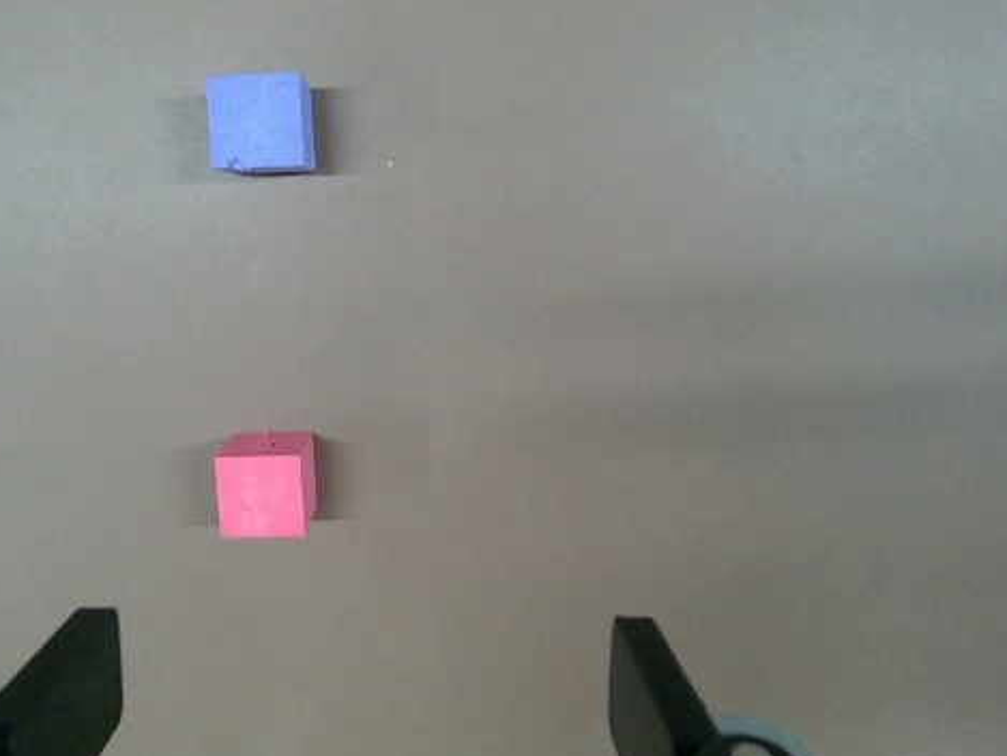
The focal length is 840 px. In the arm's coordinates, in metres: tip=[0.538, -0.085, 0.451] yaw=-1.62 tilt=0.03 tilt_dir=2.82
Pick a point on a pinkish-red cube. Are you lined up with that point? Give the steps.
Pinkish-red cube: pixel (265, 486)
Going straight down, the gripper lands at: (411, 359)
Error right in the image: about -0.101 m
Error up in the image: about -0.080 m
Image right, in the arm's axes = (cos(yaw), sin(yaw)) = (cos(-1.62), sin(-1.62)) = (-0.049, -0.999)
Image up, in the arm's axes = (-sin(yaw), cos(yaw)) = (0.999, -0.049)
Move = error right * image right + error up * image up = -0.101 * (-0.049, -0.999) + (-0.080) * (0.999, -0.049) = (-0.075, 0.105) m
Target = tip + move = (0.538, -0.085) + (-0.075, 0.105) = (0.463, 0.020) m
Length of the move = sqrt((-0.075)^2 + 0.105^2) = 0.129 m
Lined up (within 0.02 m)? 0.129 >= 0.02, so no
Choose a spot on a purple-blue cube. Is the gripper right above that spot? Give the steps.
Purple-blue cube: pixel (260, 125)
Going straight down, the gripper lands at: (411, 359)
Error right in the image: about -0.092 m
Error up in the image: about 0.162 m
Image right, in the arm's axes = (cos(yaw), sin(yaw)) = (cos(-1.62), sin(-1.62)) = (-0.049, -0.999)
Image up, in the arm's axes = (-sin(yaw), cos(yaw)) = (0.999, -0.049)
Move = error right * image right + error up * image up = -0.092 * (-0.049, -0.999) + 0.162 * (0.999, -0.049) = (0.166, 0.084) m
Target = tip + move = (0.538, -0.085) + (0.166, 0.084) = (0.704, -0.001) m
Length of the move = sqrt(0.166^2 + 0.084^2) = 0.186 m
Lined up (within 0.02 m)? 0.186 >= 0.02, so no
